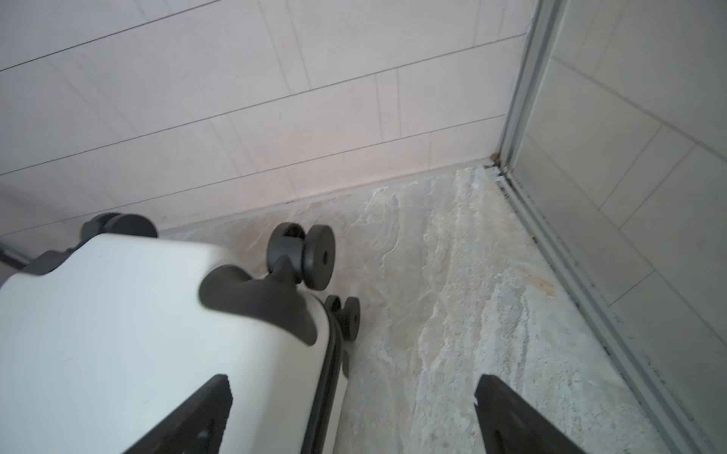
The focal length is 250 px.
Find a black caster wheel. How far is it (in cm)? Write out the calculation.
Pixel: (319, 244)
Opposite edges: (316, 289), (320, 225)
Size in pixels = √((320 − 316)² + (289 − 225)²) = 64 px
True size ≈ 5.5 cm
Distance from the camera = focal length × true size / size in pixels = 250 × 5.5 / 64 = 21.5 cm
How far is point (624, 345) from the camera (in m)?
0.299
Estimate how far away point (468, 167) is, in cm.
52.2
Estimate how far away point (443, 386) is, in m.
0.310
